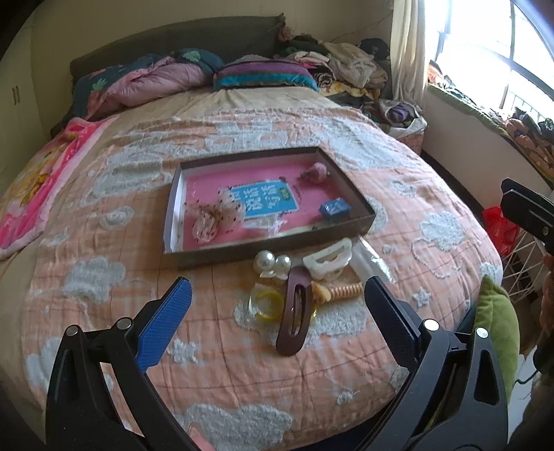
Distance from the spot at (284, 374) to the bed located at (104, 264)? Answer in a sentence.
The vector from the bed located at (104, 264) to the spot at (284, 374) has a length of 30.2 centimeters.
Is the spot at (163, 121) more in the foreground than the bed located at (104, 264)?
no
How far is the scrunchie located at (208, 222) from me, looking through this camera? Answer in a sentence.
The scrunchie located at (208, 222) has a depth from the camera of 28.5 centimeters.
